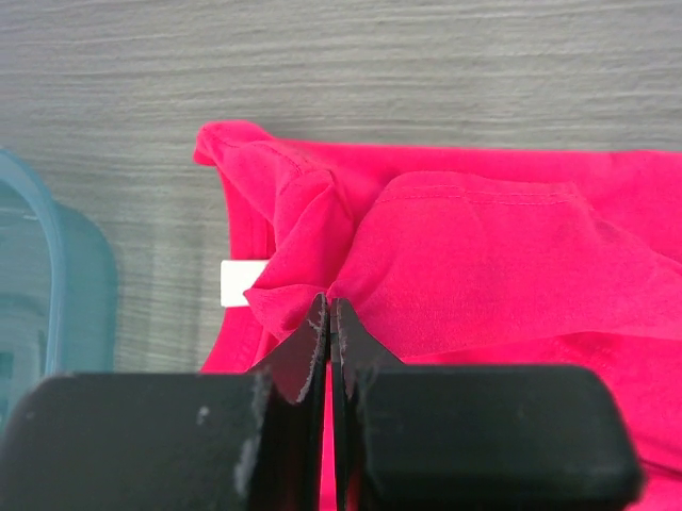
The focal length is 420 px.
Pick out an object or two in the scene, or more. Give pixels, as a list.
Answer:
- white label [240, 284]

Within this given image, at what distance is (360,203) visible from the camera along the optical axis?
0.682 feet

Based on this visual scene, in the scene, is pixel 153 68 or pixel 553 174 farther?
pixel 153 68

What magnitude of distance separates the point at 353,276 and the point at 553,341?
10.3cm

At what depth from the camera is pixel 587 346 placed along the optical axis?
19.8 cm

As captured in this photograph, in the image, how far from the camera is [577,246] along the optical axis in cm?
18.0

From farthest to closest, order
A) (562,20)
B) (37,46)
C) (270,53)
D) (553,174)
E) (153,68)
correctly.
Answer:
(37,46) → (153,68) → (270,53) → (562,20) → (553,174)

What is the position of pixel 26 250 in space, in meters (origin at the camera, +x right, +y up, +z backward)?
(-0.230, 0.005, -0.301)

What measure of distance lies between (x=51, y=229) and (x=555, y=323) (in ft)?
0.781

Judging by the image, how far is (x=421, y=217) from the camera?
18.6 centimetres

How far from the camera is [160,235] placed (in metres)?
0.276

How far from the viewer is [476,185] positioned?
0.196 metres

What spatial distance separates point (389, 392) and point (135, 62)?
1.089ft

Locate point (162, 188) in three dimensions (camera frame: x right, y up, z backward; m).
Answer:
(-0.120, 0.046, -0.279)

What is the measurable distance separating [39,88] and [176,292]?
19.8 cm

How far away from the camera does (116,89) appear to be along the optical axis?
295mm

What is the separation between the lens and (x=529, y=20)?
23.1cm

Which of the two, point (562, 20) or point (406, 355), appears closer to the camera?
point (406, 355)
